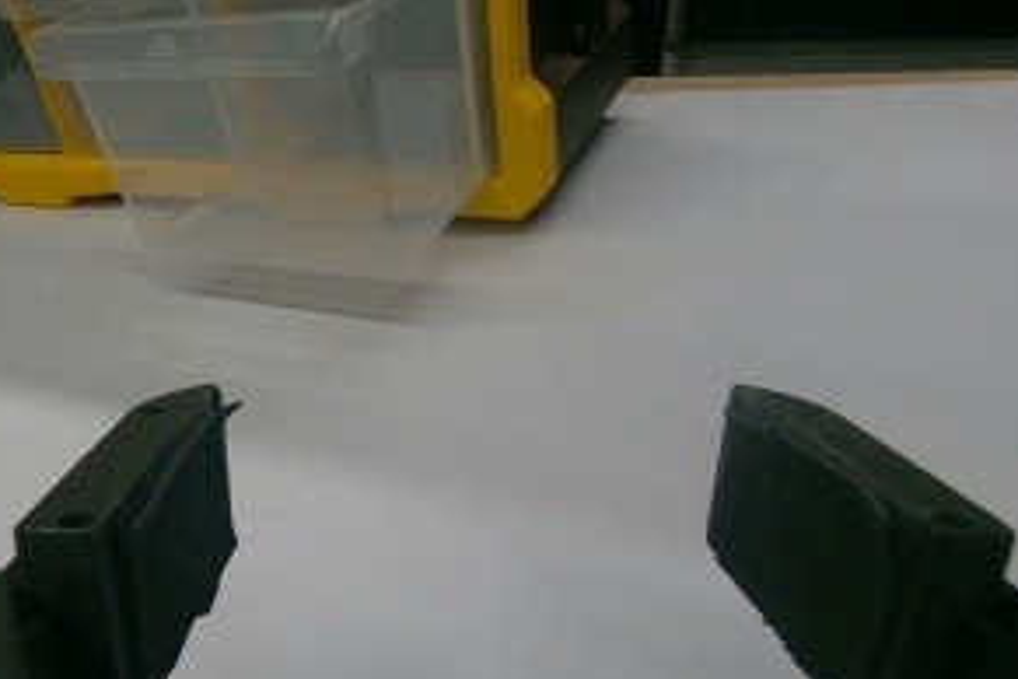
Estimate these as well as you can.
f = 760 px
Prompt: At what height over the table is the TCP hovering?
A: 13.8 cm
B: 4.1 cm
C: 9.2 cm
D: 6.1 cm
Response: D

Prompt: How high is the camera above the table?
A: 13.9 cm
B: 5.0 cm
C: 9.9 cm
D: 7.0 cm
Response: A

